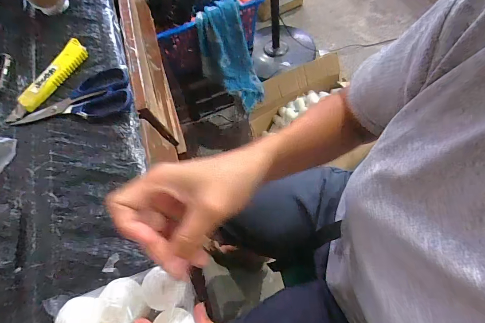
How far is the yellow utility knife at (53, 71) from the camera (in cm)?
41.3
